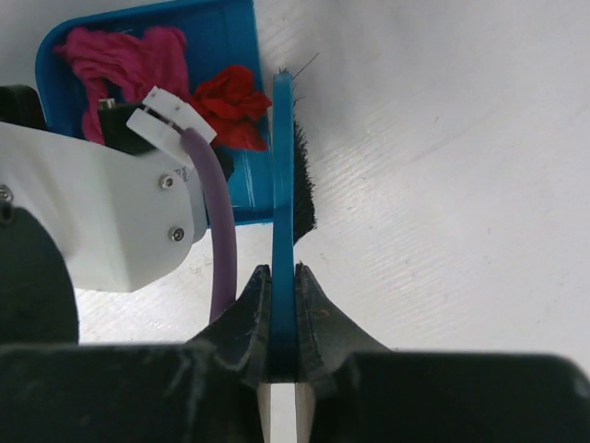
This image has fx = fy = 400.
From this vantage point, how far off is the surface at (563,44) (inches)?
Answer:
8.1 inches.
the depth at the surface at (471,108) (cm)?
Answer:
22.2 centimetres.
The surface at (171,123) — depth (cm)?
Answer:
13.2 centimetres.
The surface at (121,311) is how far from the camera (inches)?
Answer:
11.6 inches.
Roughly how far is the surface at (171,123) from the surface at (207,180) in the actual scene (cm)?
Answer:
2.6 centimetres.
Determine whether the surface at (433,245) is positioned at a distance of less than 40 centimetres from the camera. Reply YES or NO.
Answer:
YES.
